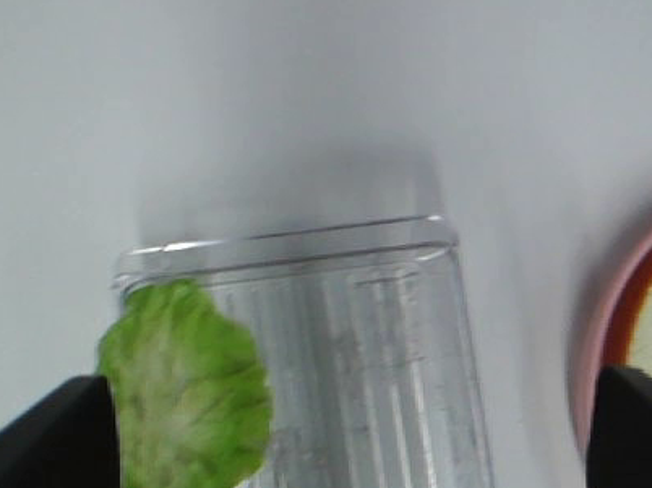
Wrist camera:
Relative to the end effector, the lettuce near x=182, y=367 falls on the left.
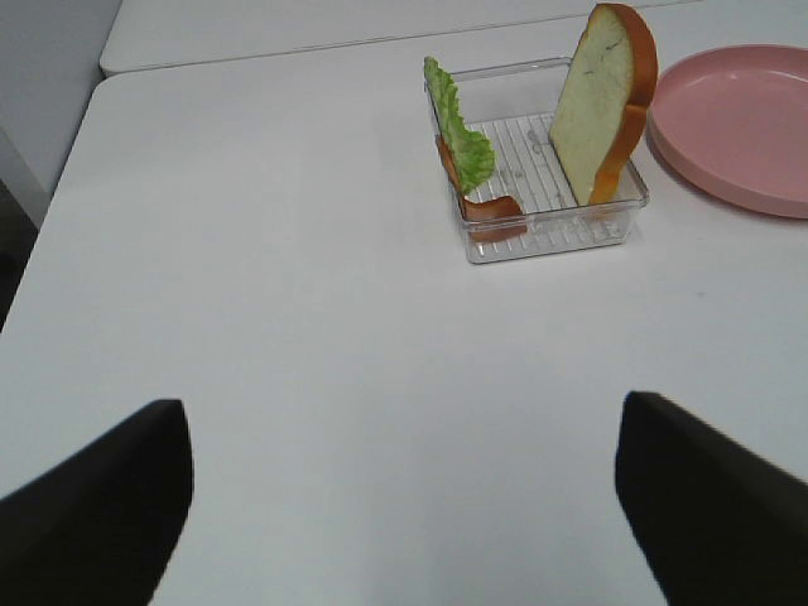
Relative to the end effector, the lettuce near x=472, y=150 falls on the right.
